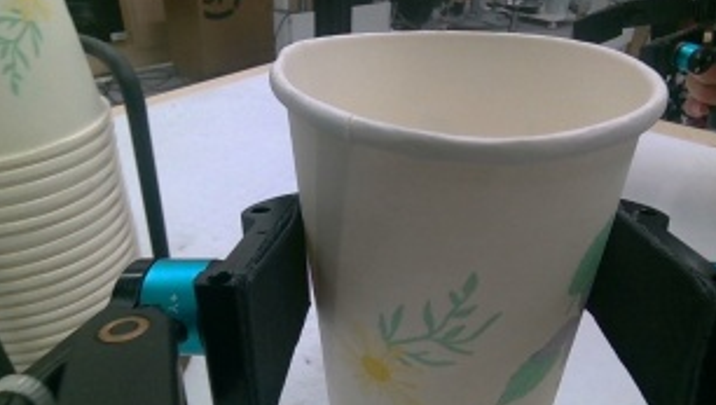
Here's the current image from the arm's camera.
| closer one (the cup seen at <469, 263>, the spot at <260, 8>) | cup seen at <469, 263> |
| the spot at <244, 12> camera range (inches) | 99.7 |
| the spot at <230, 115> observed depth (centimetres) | 49.5 |
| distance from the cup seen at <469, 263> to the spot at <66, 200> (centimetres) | 14.9 |
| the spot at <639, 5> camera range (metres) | 0.344 |
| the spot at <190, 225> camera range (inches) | 12.8 |
